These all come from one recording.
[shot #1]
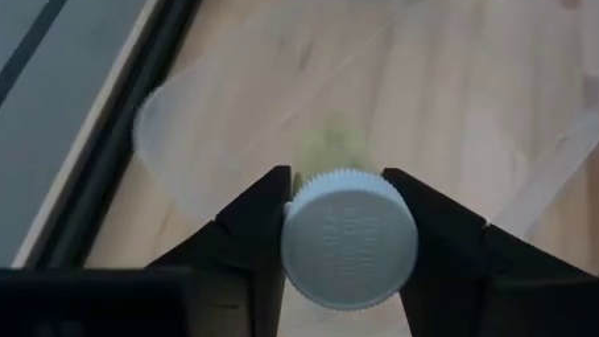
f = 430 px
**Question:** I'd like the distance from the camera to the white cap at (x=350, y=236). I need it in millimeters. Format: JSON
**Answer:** {"estimate_mm": 75}

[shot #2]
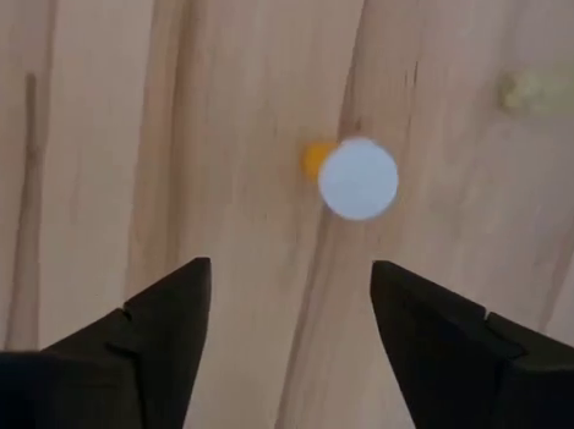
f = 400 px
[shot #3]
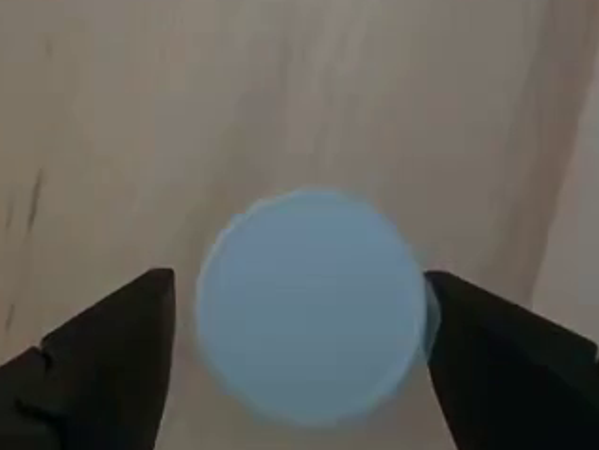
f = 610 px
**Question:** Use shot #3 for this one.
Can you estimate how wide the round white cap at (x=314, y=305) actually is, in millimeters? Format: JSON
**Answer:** {"estimate_mm": 29}

